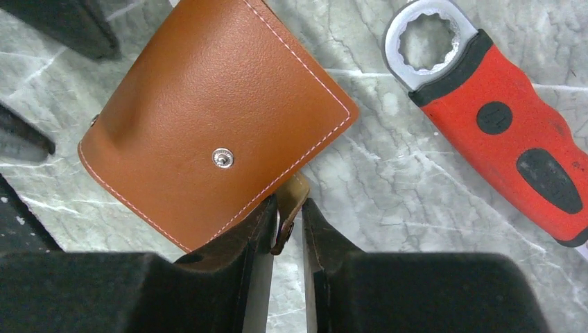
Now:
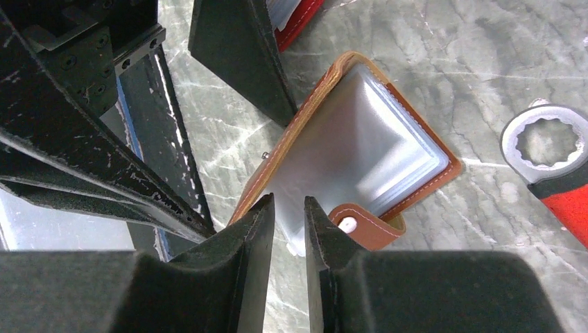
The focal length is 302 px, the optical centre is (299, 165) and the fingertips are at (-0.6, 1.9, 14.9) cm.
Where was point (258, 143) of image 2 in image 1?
[67, 78]
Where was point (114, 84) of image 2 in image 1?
out of view
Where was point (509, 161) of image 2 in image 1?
[392, 67]
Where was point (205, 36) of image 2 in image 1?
out of view
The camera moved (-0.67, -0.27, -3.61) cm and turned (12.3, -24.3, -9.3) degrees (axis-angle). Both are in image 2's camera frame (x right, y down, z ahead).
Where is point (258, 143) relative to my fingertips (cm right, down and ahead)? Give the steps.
Match in image 1: (67, 78)
Lens distortion: small, but there's too little parallax to triangulate reliably
Depth ≈ 21.1 cm
Right of the camera = (x - centre x) × depth / focal length = (258 - 299) × 21.1 / 302 = -2.9 cm
Down from the camera = (y - centre y) × depth / focal length = (143 - 165) × 21.1 / 302 = -1.5 cm
Offset = (right, down, depth) - fingertips = (-2.9, -1.5, 21.1) - (-0.6, 1.9, 14.9) = (-2.3, -3.4, 6.2) cm
Would the fingertips close on that exact spot? no
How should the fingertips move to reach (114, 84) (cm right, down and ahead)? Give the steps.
Match in image 1: out of view, so can't triangulate
Depth ≈ 13.7 cm
Right of the camera = (x - centre x) × depth / focal length = (114 - 299) × 13.7 / 302 = -8.4 cm
Down from the camera = (y - centre y) × depth / focal length = (84 - 165) × 13.7 / 302 = -3.7 cm
Offset = (right, down, depth) - fingertips = (-8.4, -3.7, 13.7) - (-0.6, 1.9, 14.9) = (-7.8, -5.6, -1.2) cm
Would the fingertips close on that exact spot? no
